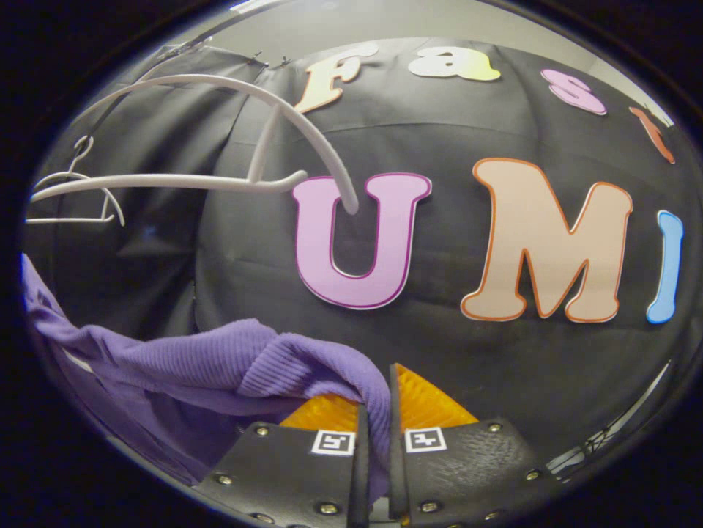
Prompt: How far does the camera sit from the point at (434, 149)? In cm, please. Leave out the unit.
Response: 35.9

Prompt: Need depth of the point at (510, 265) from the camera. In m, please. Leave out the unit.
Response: 0.301

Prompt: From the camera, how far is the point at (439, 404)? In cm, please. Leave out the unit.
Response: 8.4

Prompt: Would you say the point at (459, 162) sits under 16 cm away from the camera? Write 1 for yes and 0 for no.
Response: 0

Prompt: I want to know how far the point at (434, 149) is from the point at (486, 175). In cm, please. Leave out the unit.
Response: 11.9

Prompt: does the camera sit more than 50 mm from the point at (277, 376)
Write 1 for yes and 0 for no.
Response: 1

